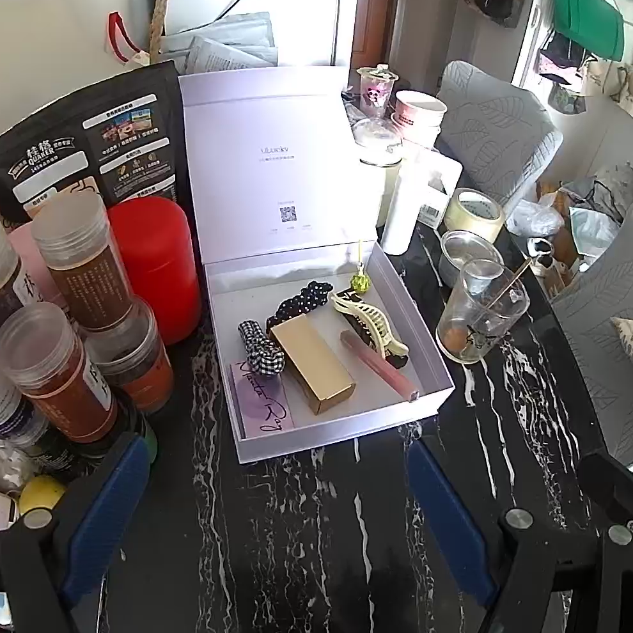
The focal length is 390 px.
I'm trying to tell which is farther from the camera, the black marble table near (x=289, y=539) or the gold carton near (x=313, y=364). The gold carton
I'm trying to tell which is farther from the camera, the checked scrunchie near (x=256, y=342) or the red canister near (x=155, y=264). The checked scrunchie
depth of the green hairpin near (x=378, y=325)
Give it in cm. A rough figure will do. 43 centimetres
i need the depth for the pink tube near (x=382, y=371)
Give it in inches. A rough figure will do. 15 inches
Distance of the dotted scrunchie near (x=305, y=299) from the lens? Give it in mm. 466 millimetres
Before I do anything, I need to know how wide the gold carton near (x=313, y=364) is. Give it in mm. 47 millimetres
